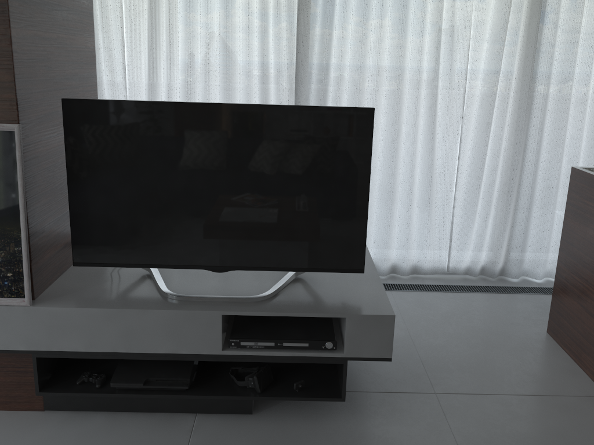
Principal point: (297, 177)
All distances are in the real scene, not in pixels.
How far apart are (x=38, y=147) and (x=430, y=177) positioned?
236cm

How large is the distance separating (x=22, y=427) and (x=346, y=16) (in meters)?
2.72

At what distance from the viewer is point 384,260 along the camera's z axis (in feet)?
11.7

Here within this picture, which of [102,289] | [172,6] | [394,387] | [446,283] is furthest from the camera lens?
[446,283]

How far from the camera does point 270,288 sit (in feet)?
7.21

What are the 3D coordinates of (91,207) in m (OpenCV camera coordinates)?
(-0.84, 0.13, 2.10)

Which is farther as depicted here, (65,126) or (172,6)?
(172,6)

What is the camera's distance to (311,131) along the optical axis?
6.71ft

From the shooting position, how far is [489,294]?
338 cm

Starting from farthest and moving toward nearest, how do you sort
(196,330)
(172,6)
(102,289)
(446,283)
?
(446,283) > (172,6) > (102,289) > (196,330)

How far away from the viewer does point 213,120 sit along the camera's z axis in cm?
203

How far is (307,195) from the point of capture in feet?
6.90

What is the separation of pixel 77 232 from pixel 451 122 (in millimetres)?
2372

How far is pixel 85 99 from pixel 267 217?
86cm

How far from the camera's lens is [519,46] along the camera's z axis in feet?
10.9

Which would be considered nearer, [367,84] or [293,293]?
[293,293]

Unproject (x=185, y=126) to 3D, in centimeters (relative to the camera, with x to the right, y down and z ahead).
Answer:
(-44, -20, 203)

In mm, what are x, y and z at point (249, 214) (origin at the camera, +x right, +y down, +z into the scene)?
(-198, 157, 2118)

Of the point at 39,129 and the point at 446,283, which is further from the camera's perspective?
the point at 446,283

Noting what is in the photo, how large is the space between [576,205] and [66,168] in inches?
96.5

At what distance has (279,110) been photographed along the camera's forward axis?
2025 mm

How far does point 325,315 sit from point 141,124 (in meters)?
1.04

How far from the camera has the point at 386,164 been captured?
11.3ft
